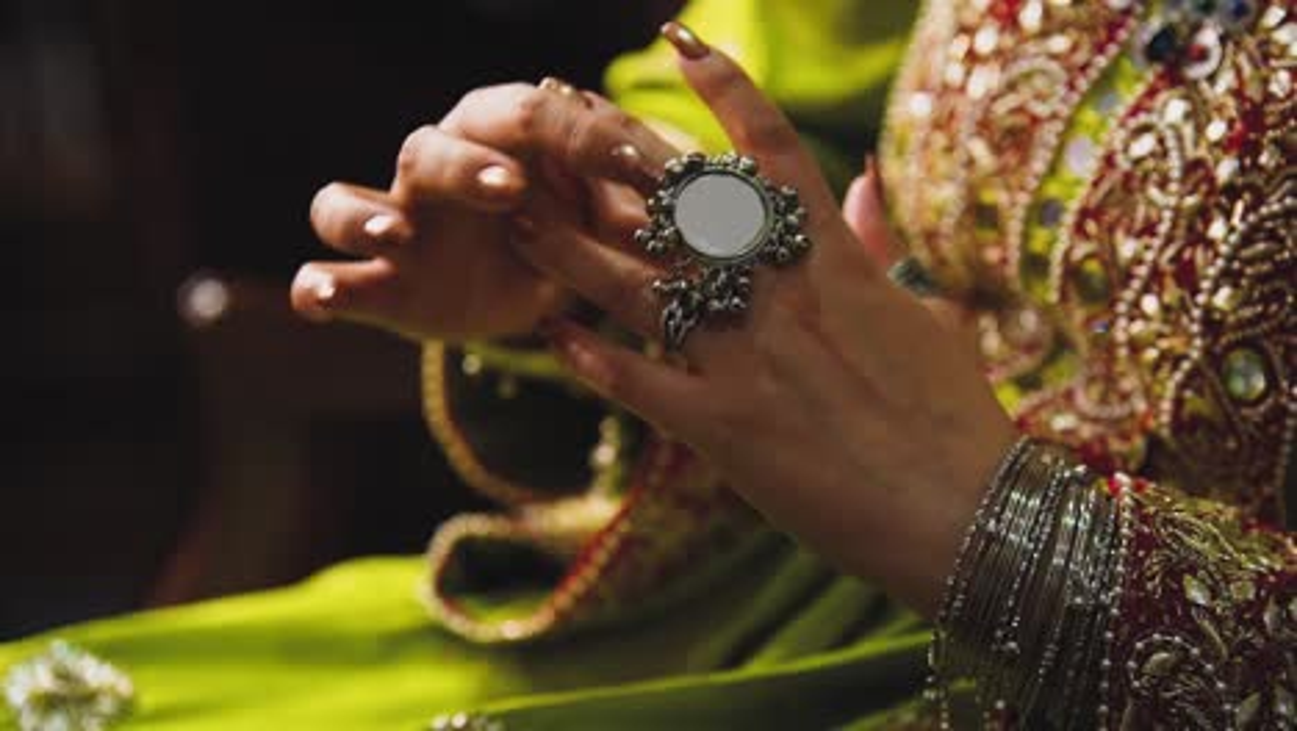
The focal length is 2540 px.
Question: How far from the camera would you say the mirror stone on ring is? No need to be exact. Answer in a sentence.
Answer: It's about 69 centimetres away.

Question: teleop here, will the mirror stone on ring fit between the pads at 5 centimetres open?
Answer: yes

